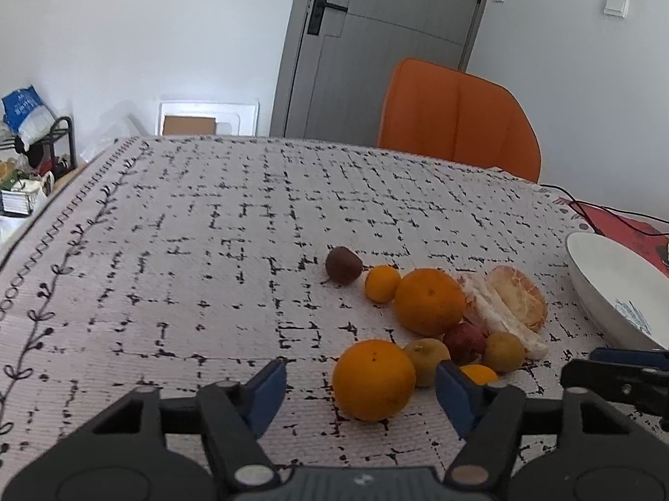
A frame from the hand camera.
Input: For a two-finger grasp, how wide is the large orange at column 428, row 299? (Unit: metres)
Output: 0.043 metres
Input: What's the distance to the large orange at column 428, row 299 from the camera position? (Unit: metres)
Output: 0.209 metres
Input: Guess how far the plate at column 639, row 310 is from the lens. (Unit: metres)
Output: 0.317 metres
